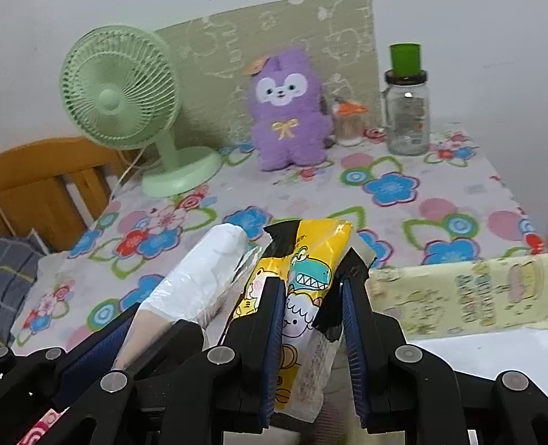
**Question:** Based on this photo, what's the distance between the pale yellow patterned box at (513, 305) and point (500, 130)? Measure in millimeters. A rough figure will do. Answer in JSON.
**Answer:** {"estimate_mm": 571}

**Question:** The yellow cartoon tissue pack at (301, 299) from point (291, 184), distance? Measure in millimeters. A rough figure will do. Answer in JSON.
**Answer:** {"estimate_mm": 453}

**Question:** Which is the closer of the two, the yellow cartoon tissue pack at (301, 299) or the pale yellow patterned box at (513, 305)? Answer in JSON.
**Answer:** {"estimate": "yellow cartoon tissue pack"}

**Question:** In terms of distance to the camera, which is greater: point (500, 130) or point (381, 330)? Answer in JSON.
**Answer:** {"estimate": "point (500, 130)"}

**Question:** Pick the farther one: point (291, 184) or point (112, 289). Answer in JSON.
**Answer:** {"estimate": "point (291, 184)"}

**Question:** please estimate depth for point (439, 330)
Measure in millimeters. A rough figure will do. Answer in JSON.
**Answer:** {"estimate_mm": 261}

